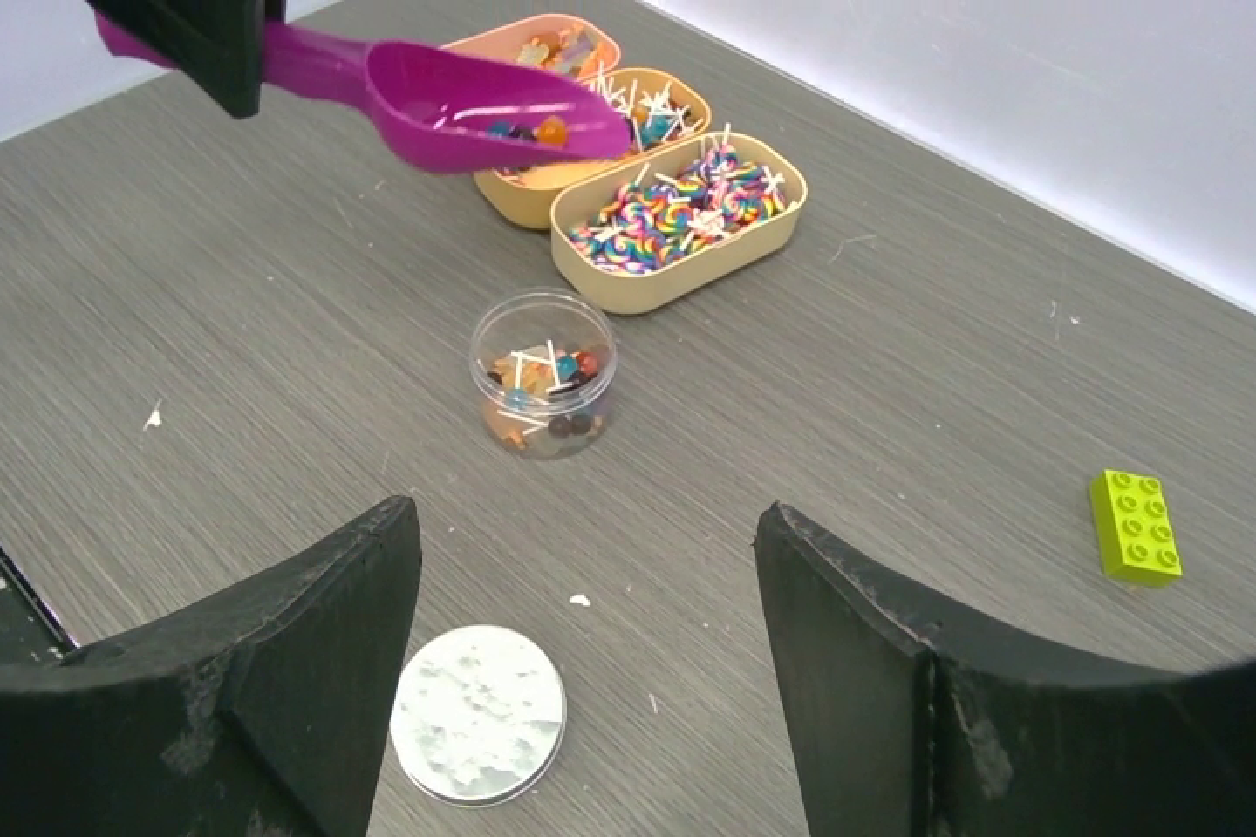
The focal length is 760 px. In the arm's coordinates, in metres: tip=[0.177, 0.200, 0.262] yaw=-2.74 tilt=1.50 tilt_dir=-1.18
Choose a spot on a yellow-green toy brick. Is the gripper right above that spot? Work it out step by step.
Yellow-green toy brick: at (1131, 515)
Spot straight below the gripper: (563, 781)
Error right in the picture ≈ 0.325 m
Error up in the picture ≈ 0.138 m
Picture right, in the arm's axes = (cos(yaw), sin(yaw)) = (cos(-2.74), sin(-2.74)) = (-0.920, -0.391)
Picture up, in the arm's axes = (-sin(yaw), cos(yaw)) = (0.391, -0.920)
Move = error right × picture right + error up × picture up = 0.325 × (-0.920, -0.391) + 0.138 × (0.391, -0.920) = (-0.245, -0.254) m
Target = tip + move = (0.177, 0.200) + (-0.245, -0.254) = (-0.068, -0.054) m
Distance to move = √((-0.245)² + (-0.254)²) = 0.353 m
Lined up (within 0.02 m)? 0.353 ≥ 0.02, so no
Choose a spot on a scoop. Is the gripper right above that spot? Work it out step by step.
Scoop: at (438, 96)
Spot straight below the gripper: (563, 781)
Error right in the picture ≈ -0.066 m
Error up in the picture ≈ 0.256 m
Picture right, in the arm's axes = (cos(yaw), sin(yaw)) = (cos(-2.74), sin(-2.74)) = (-0.920, -0.391)
Picture up, in the arm's axes = (-sin(yaw), cos(yaw)) = (0.391, -0.920)
Move = error right × picture right + error up × picture up = -0.066 × (-0.920, -0.391) + 0.256 × (0.391, -0.920) = (0.161, -0.210) m
Target = tip + move = (0.177, 0.200) + (0.161, -0.210) = (0.338, -0.010) m
Distance to move = √(0.161² + (-0.210)²) = 0.265 m
Lined up (within 0.02 m)? 0.265 ≥ 0.02, so no
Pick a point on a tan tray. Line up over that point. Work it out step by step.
Tan tray: at (623, 295)
Spot straight below the gripper: (563, 781)
Error right in the picture ≈ 0.033 m
Error up in the picture ≈ 0.291 m
Picture right, in the arm's axes = (cos(yaw), sin(yaw)) = (cos(-2.74), sin(-2.74)) = (-0.920, -0.391)
Picture up, in the arm's axes = (-sin(yaw), cos(yaw)) = (0.391, -0.920)
Move = error right × picture right + error up × picture up = 0.033 × (-0.920, -0.391) + 0.291 × (0.391, -0.920) = (0.083, -0.281) m
Target = tip + move = (0.177, 0.200) + (0.083, -0.281) = (0.260, -0.081) m
Distance to move = √(0.083² + (-0.281)²) = 0.293 m
Lined up already (within 0.02 m)? 0.293 ≥ 0.02, so no
